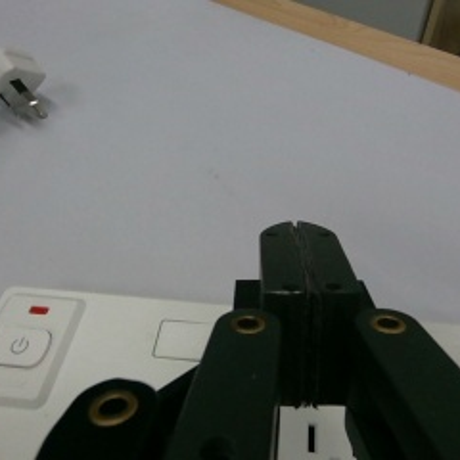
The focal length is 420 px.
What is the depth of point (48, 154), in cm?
24.2
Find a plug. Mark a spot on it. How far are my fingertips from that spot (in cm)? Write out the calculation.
Where the fingertips would meet: at (291, 254), depth ≈ 11.2 cm
Plug: at (2, 79), depth ≈ 23.8 cm
Ahead = object depth - fingertip depth = 23.8 - 11.2 = 12.6 cm
Right of the fingertips ≈ -15.6 cm
Down from the fingertips ≈ -9.3 cm
Straight-line distance = √(ahead² + right² + down²) = √(12.6² + (-15.6)² + (-9.3)²) = 22.1 cm
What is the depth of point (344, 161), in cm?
23.8
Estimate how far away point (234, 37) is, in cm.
34.3
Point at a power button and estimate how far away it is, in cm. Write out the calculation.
Pixel: (23, 344)
Edges: (21, 328), (21, 367)
Apparent size = 367 - 328 = 39 px
Actual size ≈ 1.3 cm
Depth = focal length × actual size / apparent size = 420 × 1.3 / 39 = 14.0 cm
